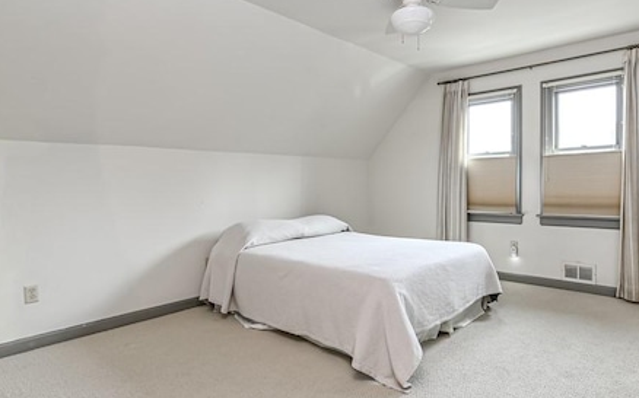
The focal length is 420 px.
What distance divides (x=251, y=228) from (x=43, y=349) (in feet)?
5.24

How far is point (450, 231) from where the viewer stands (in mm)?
4537

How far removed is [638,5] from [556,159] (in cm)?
142

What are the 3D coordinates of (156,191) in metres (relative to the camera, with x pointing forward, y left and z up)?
(3.53, 1.30, 0.05)

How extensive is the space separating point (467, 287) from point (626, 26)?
2.58 metres

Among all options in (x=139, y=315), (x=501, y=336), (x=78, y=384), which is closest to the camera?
(x=78, y=384)

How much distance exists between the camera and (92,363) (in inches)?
102

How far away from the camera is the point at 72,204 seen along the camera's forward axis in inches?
122

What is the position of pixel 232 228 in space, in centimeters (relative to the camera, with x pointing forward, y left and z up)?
(371, 74, -26)

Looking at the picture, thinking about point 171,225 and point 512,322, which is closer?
point 512,322

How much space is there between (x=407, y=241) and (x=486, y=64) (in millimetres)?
2199

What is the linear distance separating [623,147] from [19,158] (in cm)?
461

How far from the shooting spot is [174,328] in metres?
3.18

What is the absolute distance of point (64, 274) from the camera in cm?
305

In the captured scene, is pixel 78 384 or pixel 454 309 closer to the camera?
pixel 78 384

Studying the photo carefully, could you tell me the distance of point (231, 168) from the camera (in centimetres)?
406

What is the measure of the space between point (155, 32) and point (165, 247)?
1661 millimetres

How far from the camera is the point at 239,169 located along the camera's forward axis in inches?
163

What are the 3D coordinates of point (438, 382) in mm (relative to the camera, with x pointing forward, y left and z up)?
(2165, -643, -990)

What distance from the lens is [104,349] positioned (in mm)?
2821

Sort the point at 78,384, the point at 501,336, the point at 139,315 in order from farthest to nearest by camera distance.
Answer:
the point at 139,315
the point at 501,336
the point at 78,384

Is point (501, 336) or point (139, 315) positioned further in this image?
point (139, 315)

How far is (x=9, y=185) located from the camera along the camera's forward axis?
2848mm
